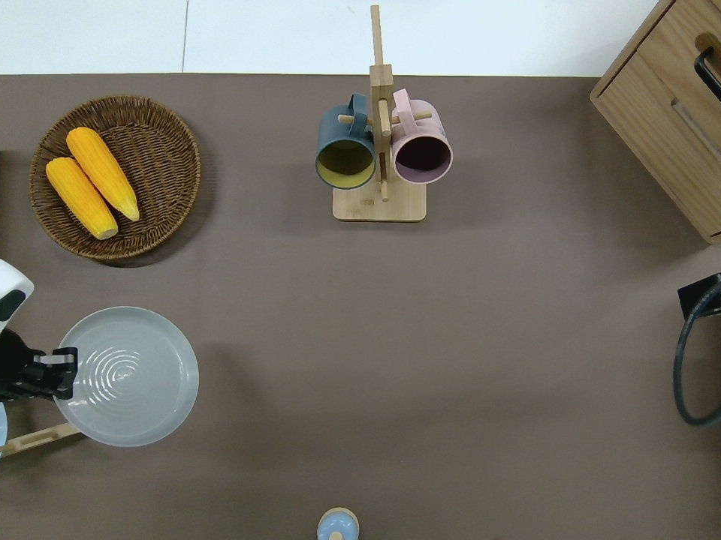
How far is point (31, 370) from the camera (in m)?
0.528
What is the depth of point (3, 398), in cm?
57.0
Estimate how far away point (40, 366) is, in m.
0.531
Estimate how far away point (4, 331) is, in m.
0.501
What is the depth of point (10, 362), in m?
0.496
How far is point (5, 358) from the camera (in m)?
0.488
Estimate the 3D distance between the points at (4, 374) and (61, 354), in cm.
7.2
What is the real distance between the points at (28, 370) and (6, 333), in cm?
5.0
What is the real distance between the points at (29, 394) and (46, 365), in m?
0.075
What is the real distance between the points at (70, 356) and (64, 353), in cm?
0.6
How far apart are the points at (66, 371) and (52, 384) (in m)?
0.049
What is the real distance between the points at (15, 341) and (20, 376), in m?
0.047
